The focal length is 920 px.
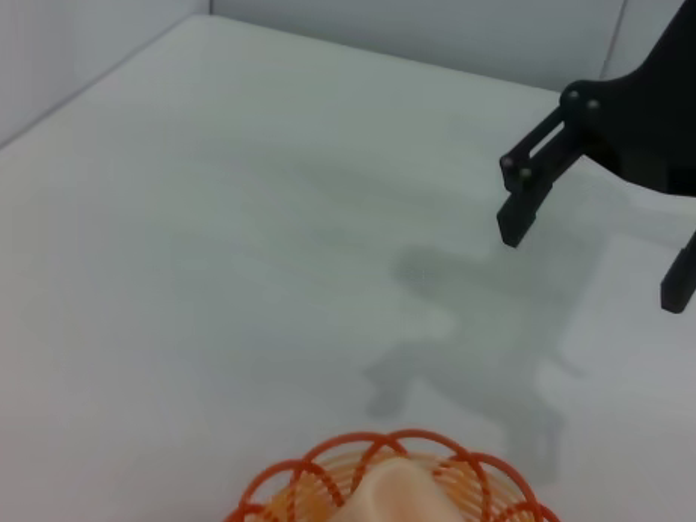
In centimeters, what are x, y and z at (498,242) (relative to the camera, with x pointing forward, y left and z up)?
(62.1, -10.1, 1.3)

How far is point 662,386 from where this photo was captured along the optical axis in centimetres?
51.9

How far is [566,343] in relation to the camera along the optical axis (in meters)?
0.538

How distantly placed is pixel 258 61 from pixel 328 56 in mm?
71

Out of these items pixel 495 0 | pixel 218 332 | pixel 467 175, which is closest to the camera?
pixel 218 332

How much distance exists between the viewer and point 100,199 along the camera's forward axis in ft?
1.928

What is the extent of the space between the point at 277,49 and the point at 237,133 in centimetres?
18.7

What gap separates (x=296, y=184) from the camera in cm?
64.5

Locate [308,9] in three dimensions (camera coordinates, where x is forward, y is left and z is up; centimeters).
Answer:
(90.3, 3.9, 24.9)

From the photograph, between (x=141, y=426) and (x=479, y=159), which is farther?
(x=479, y=159)

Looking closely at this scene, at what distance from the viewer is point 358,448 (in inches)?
17.00

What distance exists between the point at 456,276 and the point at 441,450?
153mm

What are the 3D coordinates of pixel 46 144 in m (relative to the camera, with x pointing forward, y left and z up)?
(0.636, 0.210, 0.082)

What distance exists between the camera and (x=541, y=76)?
2.883 ft

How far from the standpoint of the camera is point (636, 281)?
60.7cm

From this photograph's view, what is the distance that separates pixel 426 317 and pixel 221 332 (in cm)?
12.2

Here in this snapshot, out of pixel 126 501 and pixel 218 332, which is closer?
pixel 126 501

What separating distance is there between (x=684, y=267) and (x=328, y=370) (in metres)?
0.182

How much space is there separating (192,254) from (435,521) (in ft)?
0.909

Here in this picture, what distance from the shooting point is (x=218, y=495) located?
40.5 centimetres

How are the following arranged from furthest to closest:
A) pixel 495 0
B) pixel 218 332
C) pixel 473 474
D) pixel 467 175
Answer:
1. pixel 495 0
2. pixel 467 175
3. pixel 218 332
4. pixel 473 474

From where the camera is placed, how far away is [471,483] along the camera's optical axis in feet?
1.285

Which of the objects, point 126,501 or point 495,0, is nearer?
point 126,501
